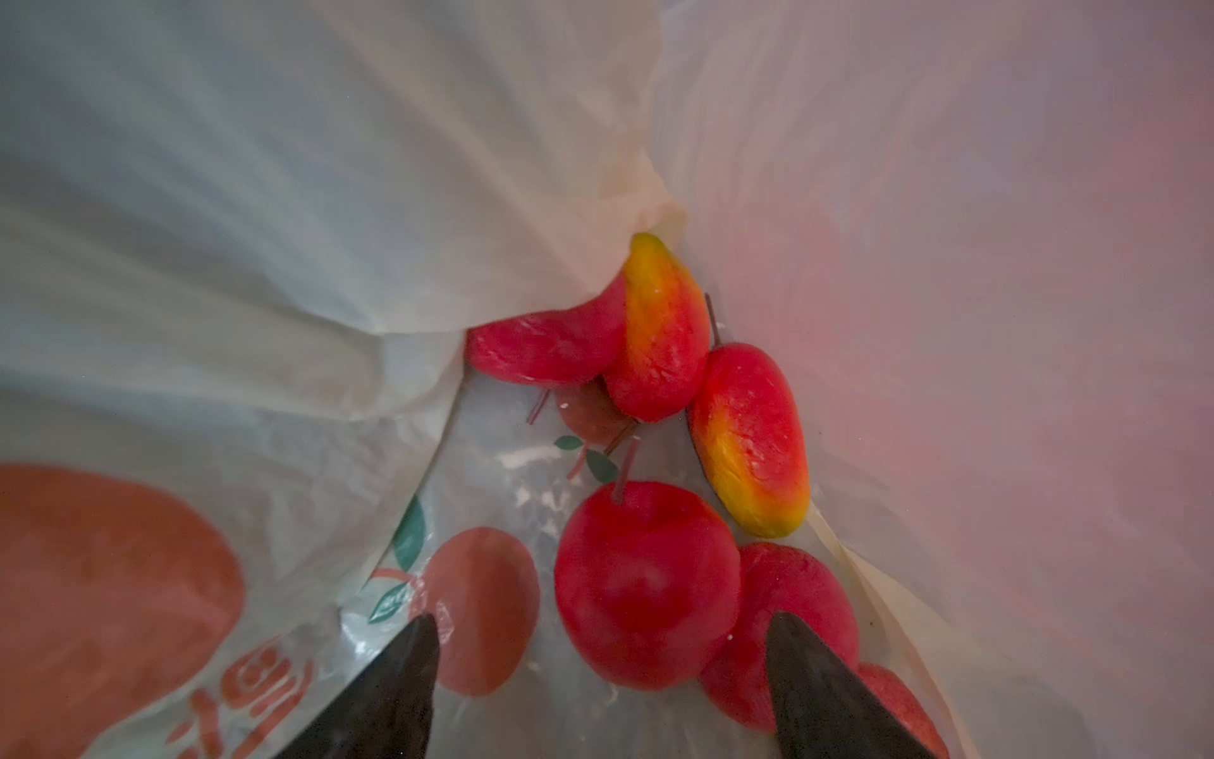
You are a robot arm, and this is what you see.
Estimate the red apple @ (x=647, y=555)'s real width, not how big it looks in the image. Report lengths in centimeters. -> The red apple @ (x=647, y=555) measures 6.0 centimeters across.
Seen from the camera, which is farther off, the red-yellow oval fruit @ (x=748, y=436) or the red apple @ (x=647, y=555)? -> In terms of distance to the camera, between the red-yellow oval fruit @ (x=748, y=436) and the red apple @ (x=647, y=555) the larger belongs to the red-yellow oval fruit.
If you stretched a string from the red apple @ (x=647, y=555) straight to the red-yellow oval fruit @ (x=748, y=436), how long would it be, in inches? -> As the crow flies, the red apple @ (x=647, y=555) to the red-yellow oval fruit @ (x=748, y=436) is 3.0 inches.
